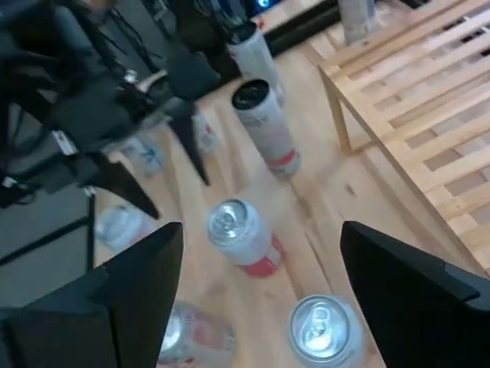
**I need the approach-axis distance from the fingertips to the tall can located at x=241, y=235.
1: 9 in 2: 2 in 3: 4 in 4: 6 in**
1

